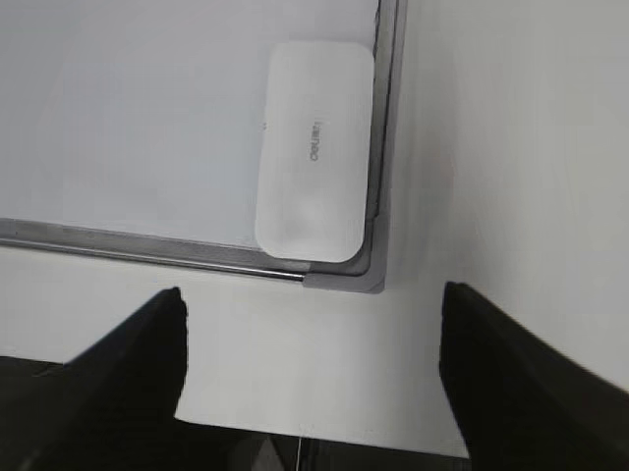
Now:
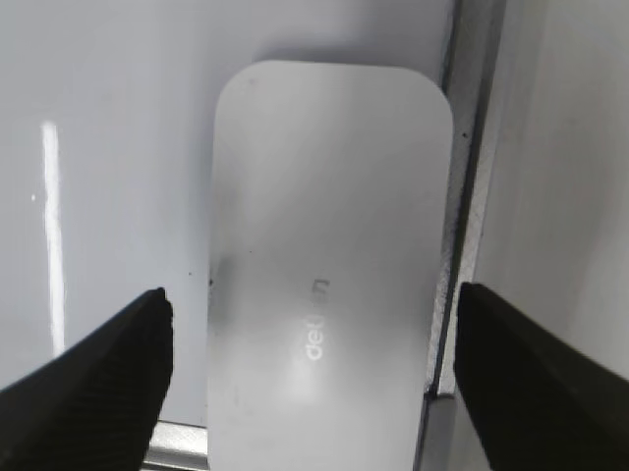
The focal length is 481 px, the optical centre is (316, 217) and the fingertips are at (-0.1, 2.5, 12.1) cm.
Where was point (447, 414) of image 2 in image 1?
[383, 222]
